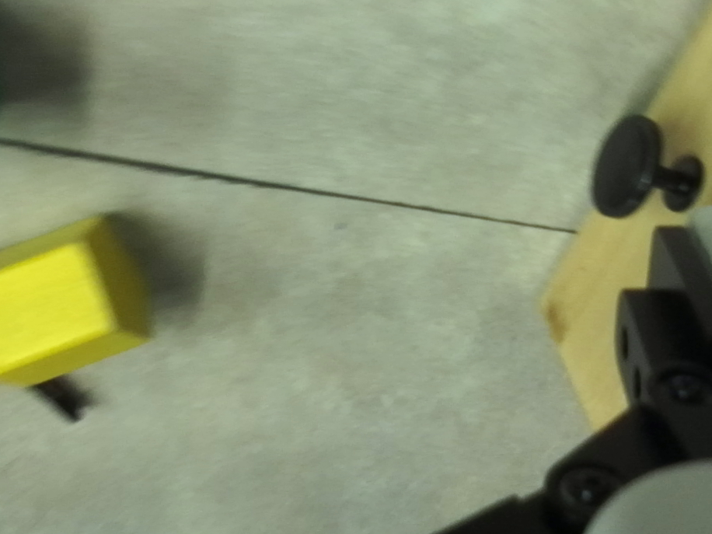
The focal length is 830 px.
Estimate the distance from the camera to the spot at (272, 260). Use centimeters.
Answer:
around 28.5cm
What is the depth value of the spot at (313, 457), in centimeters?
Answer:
around 34.9cm
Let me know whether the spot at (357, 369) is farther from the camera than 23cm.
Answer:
yes
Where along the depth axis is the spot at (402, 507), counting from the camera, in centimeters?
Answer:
around 37.9cm
